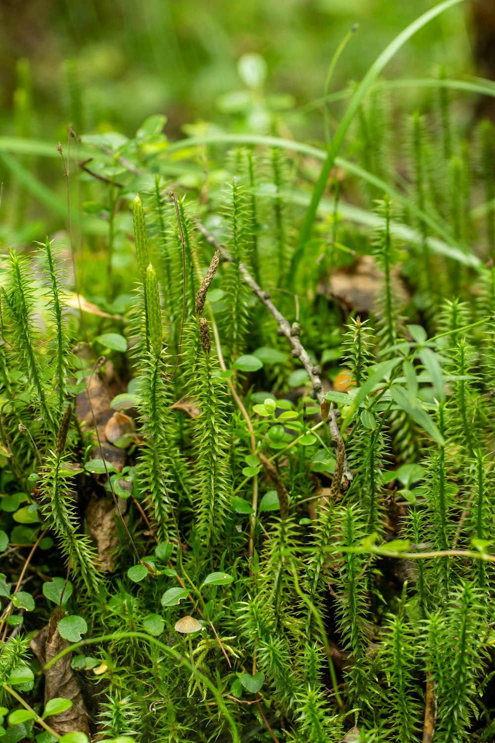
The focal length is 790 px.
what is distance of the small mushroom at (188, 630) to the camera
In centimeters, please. About 25.0 centimeters from the camera.
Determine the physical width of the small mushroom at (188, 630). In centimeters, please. 0.8 centimeters
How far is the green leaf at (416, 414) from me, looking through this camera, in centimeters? The camera is 23.0 centimeters from the green leaf at (416, 414).
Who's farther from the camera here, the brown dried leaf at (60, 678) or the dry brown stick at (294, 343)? Probably the dry brown stick.
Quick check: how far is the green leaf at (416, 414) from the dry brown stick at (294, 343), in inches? 3.1 inches or so.
